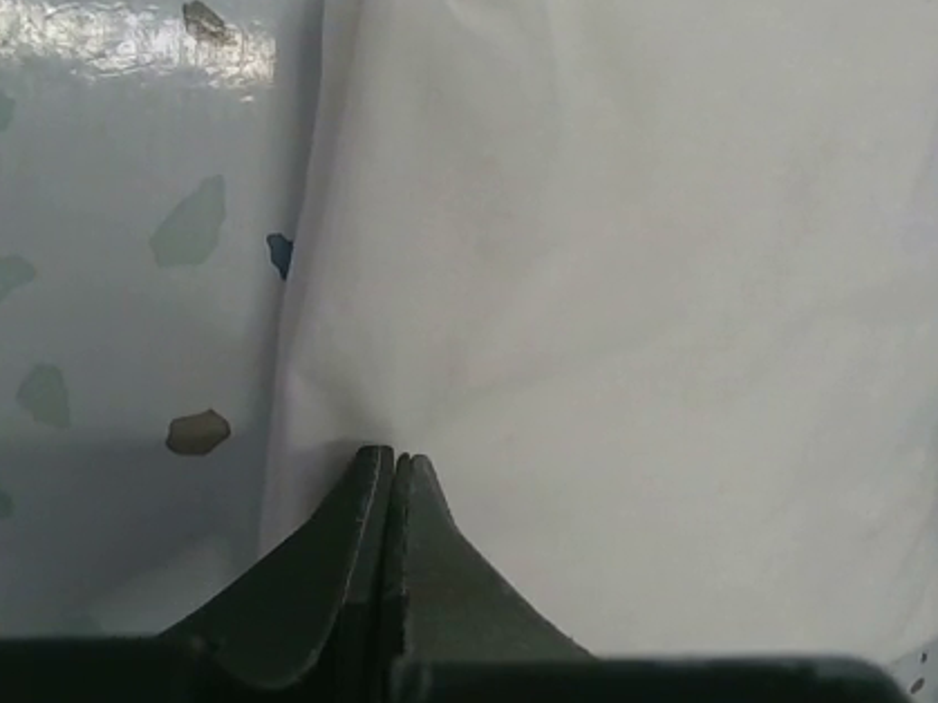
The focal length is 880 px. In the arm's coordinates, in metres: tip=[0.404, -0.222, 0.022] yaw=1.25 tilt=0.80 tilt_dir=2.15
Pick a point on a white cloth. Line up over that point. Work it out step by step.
White cloth: pixel (713, 126)
Where the gripper would land: (374, 456)
Error right in the image ≈ 0.074 m
Error up in the image ≈ 0.056 m
Image right, in the arm's axes = (cos(yaw), sin(yaw)) = (cos(1.25), sin(1.25)) = (0.315, 0.949)
Image up, in the arm's axes = (-sin(yaw), cos(yaw)) = (-0.949, 0.315)
Move = error right × image right + error up × image up = 0.074 × (0.315, 0.949) + 0.056 × (-0.949, 0.315) = (-0.030, 0.088) m
Goal = tip + move = (0.404, -0.222) + (-0.030, 0.088) = (0.374, -0.134) m
Distance to move = √((-0.030)² + 0.088²) = 0.093 m
Already lined up (within 0.02 m)? 0.093 ≥ 0.02, so no
